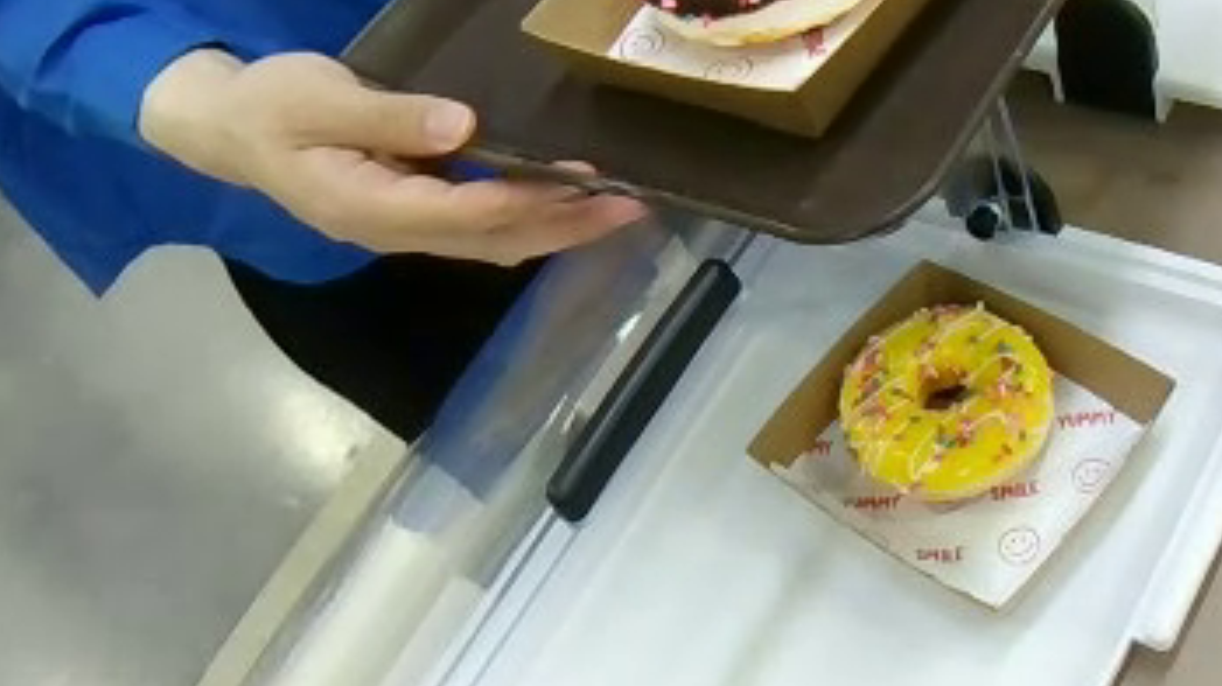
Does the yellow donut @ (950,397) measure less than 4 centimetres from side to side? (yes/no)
no
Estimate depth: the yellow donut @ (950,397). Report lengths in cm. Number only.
54.7
